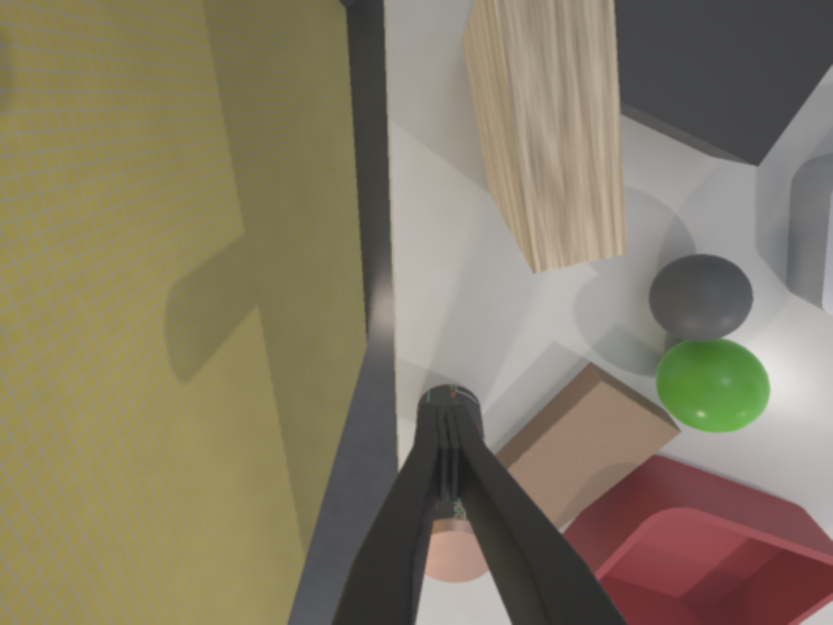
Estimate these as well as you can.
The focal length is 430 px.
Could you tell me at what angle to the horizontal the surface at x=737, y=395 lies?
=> 24 deg
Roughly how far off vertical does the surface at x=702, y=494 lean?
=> 0 deg
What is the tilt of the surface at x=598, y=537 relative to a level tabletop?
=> 90 deg
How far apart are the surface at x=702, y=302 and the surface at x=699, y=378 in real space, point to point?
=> 5.6 cm
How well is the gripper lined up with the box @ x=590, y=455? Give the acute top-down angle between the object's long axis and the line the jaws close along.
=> 57 deg
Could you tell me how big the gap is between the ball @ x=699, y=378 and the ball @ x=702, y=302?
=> 0.6 cm
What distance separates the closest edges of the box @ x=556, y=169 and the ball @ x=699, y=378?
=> 14.9 cm
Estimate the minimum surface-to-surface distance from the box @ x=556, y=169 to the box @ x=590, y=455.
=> 14.7 cm
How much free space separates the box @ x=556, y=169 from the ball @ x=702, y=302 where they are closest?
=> 9.6 cm
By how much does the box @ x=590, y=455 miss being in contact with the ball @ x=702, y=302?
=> 5.5 cm
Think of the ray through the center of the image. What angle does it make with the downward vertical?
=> 26 deg
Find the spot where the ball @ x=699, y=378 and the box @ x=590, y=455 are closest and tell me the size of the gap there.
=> 1.0 cm
